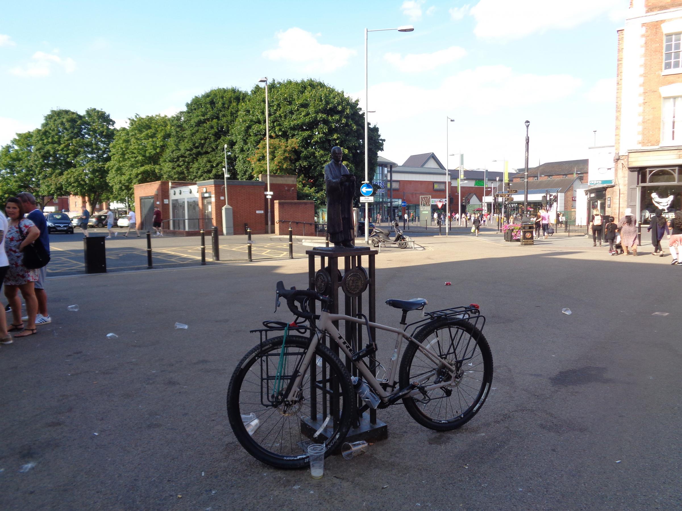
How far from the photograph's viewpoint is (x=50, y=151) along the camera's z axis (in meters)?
62.9

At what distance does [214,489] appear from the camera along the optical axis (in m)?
3.16

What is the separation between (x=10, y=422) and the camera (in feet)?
13.9

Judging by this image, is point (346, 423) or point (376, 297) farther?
point (376, 297)

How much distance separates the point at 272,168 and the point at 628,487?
3698 cm

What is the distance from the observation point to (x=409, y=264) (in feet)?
52.7

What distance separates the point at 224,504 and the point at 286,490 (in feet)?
1.21

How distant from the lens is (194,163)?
159 feet

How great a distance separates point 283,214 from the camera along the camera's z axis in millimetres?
33312

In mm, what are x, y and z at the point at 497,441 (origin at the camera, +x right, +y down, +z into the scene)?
(1137, 1351, 3842)

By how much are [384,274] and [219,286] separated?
4225 mm

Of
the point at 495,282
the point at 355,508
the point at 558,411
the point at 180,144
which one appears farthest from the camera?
the point at 180,144

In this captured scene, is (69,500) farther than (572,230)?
No

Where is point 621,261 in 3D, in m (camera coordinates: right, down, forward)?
(8.97, 0.18, 16.94)

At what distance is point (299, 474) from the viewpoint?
11.1ft

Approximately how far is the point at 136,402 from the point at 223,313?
3.98 metres

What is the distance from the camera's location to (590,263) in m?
16.2

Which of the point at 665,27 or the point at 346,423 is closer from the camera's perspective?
the point at 346,423

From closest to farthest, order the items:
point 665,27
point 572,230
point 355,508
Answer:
point 355,508 < point 665,27 < point 572,230

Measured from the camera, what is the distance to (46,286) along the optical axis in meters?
11.9

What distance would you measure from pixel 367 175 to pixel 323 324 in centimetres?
2989

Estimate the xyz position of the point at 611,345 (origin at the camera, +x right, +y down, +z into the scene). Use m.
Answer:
(3.36, 1.12, 6.57)

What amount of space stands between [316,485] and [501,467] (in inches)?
47.4
